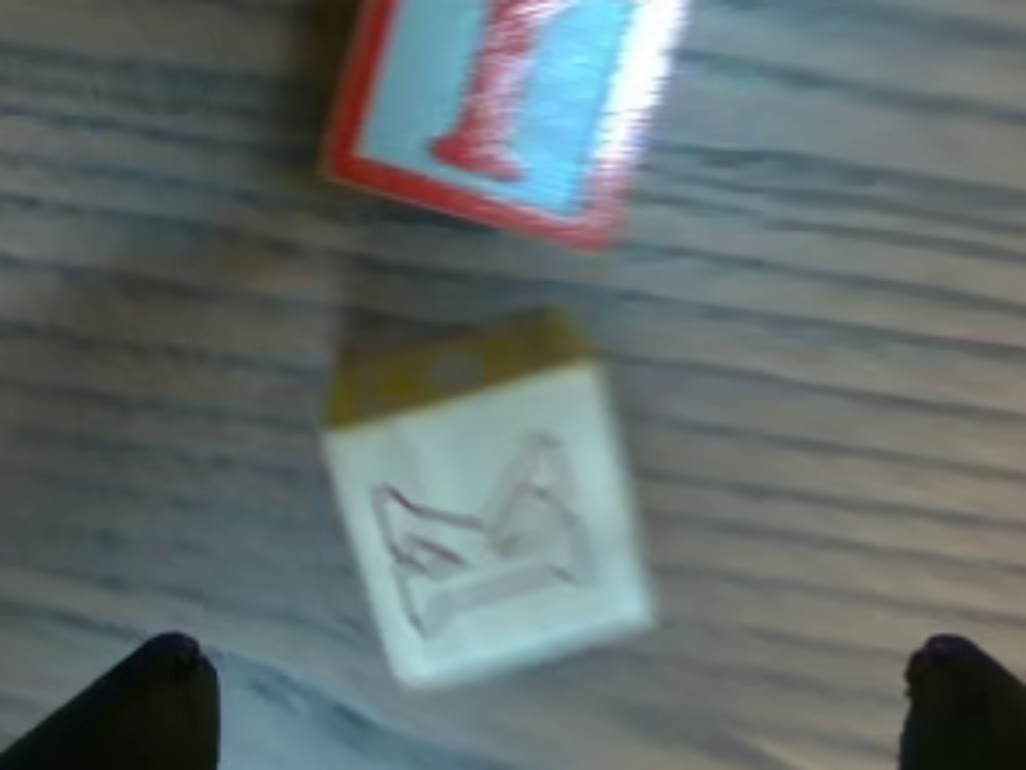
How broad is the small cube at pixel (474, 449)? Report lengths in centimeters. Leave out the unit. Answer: 2.9
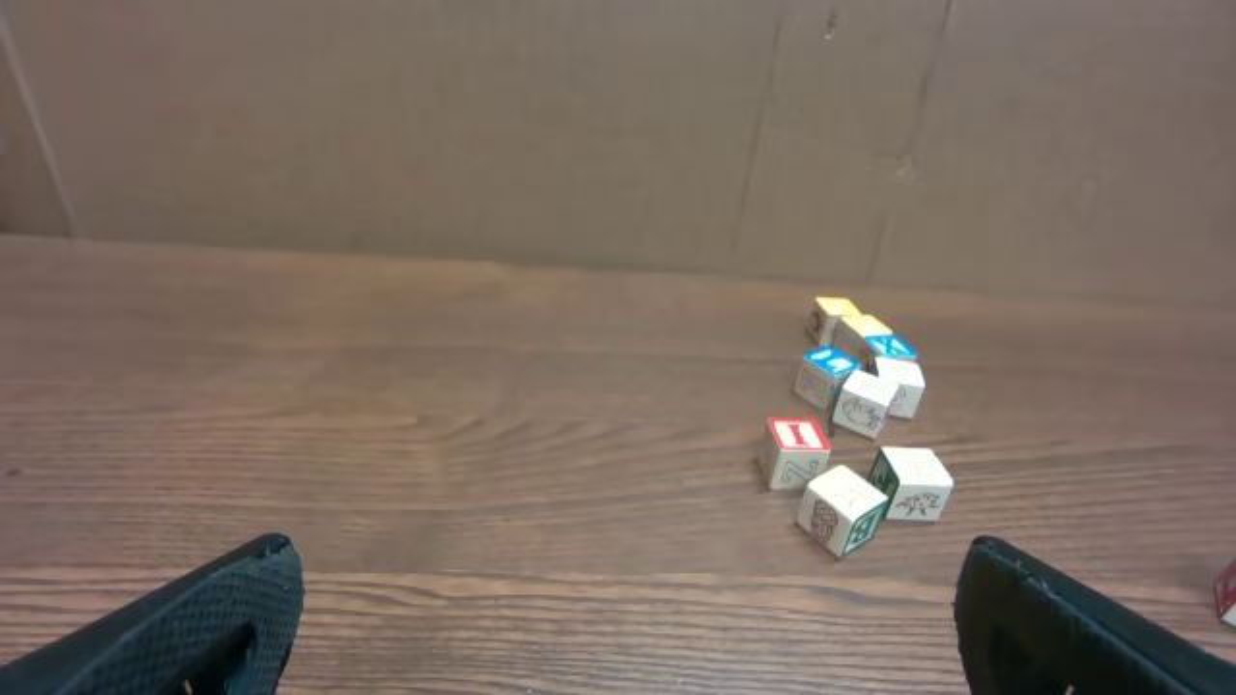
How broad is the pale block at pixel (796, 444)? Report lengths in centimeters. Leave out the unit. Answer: 3.8
